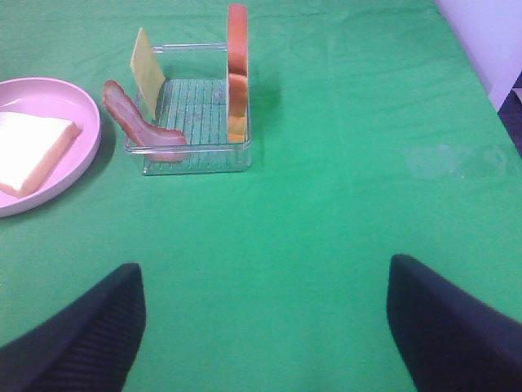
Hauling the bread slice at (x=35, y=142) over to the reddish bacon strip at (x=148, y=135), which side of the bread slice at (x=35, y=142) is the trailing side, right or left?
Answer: left
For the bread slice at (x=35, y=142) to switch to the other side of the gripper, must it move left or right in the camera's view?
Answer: right
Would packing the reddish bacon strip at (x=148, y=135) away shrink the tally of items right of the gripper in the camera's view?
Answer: no
